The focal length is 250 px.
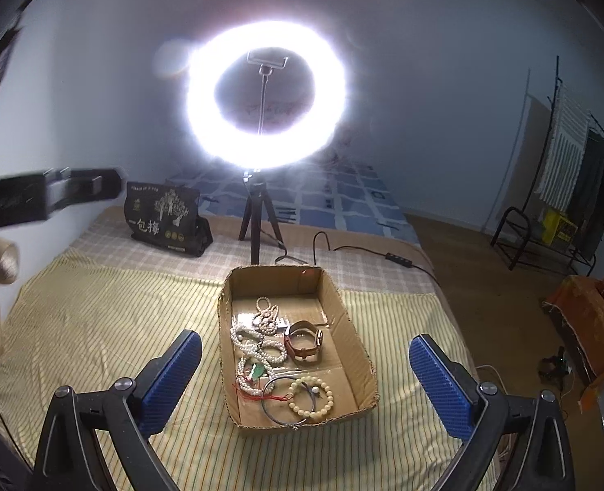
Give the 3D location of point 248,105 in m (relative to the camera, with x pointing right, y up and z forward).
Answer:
(-0.095, 0.249, 0.389)

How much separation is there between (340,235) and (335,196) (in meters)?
0.34

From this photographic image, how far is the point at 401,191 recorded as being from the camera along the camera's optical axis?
1.76 m

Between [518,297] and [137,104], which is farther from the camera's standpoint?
[518,297]

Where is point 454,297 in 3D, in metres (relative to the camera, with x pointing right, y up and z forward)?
(0.751, -0.250, 1.056)

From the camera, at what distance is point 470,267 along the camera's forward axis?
1.31m

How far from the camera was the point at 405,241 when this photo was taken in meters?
0.72

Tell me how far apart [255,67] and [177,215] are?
0.34 meters

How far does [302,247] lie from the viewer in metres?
0.60

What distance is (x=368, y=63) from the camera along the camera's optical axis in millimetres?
1273

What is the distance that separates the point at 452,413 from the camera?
0.199 feet

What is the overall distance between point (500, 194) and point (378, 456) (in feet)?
7.22

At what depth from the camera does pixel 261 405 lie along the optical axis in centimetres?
26.6

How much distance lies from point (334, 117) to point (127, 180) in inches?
29.29

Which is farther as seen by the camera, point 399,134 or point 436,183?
point 436,183

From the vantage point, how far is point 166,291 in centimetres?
41.5

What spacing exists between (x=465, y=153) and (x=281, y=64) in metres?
1.77

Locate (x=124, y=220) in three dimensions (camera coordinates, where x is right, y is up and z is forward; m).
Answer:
(-0.520, 0.080, 0.602)

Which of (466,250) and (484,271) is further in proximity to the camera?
(466,250)

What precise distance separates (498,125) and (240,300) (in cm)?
210.1

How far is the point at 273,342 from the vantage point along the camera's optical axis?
350 mm

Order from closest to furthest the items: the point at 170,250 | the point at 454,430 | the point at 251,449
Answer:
the point at 454,430 < the point at 251,449 < the point at 170,250

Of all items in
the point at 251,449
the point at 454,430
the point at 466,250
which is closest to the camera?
the point at 454,430
